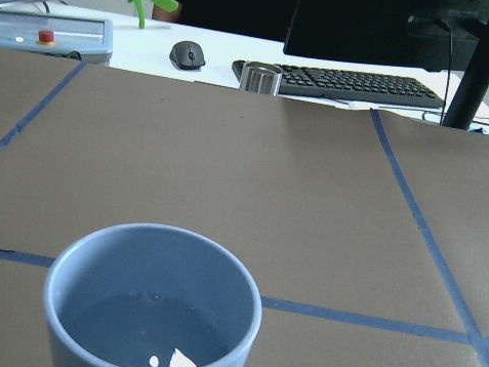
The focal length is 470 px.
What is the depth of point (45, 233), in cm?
35.3
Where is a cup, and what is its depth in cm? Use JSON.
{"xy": [153, 308], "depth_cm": 22.6}
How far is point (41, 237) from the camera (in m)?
0.348
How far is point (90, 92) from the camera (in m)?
0.576
